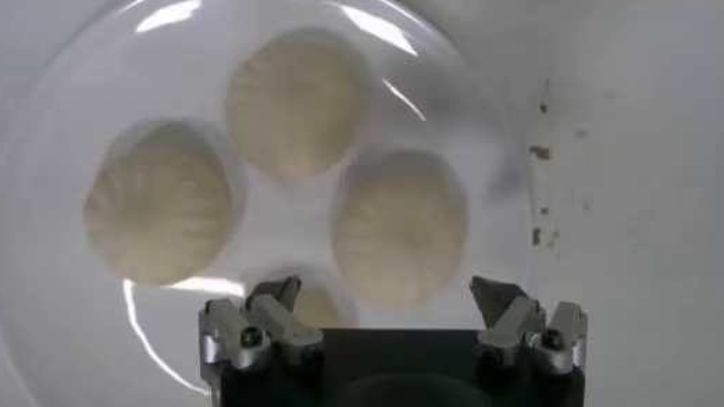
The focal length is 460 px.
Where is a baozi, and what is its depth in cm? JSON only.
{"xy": [293, 102], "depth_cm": 28.3}
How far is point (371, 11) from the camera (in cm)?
27.5
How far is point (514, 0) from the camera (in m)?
0.307
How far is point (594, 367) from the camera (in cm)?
32.3
